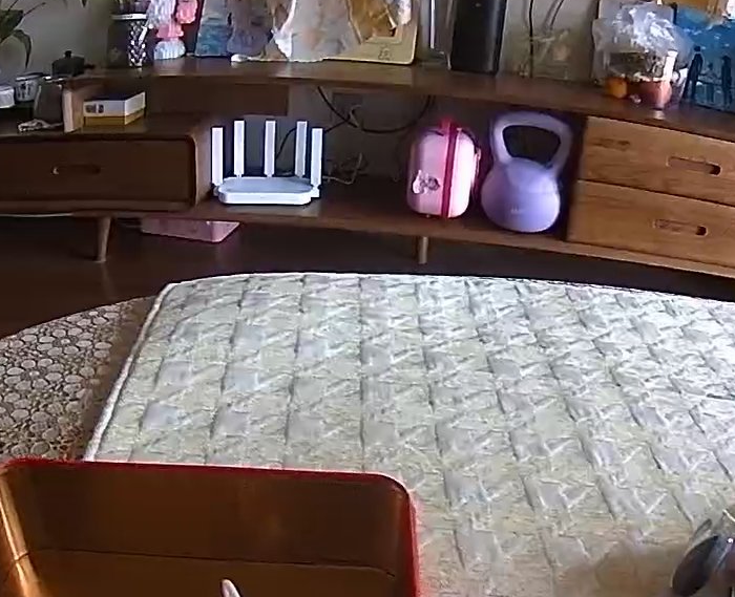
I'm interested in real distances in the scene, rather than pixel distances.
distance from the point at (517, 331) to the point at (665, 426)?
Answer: Around 5.7 in.
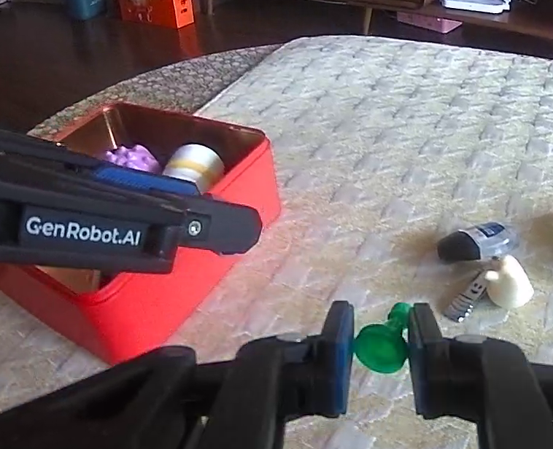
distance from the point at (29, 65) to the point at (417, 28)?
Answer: Around 69.5 in.
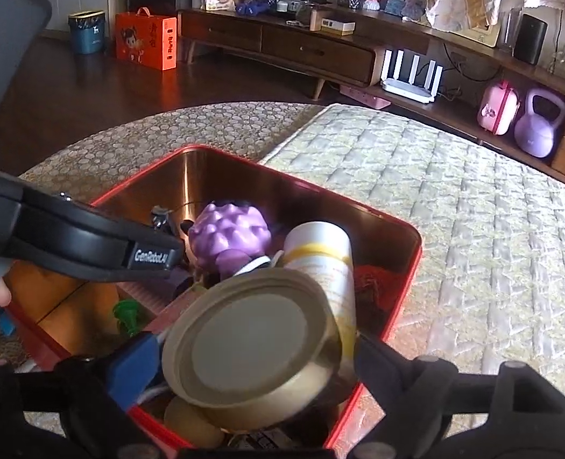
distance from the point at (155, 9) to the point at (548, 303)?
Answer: Around 95.4 in.
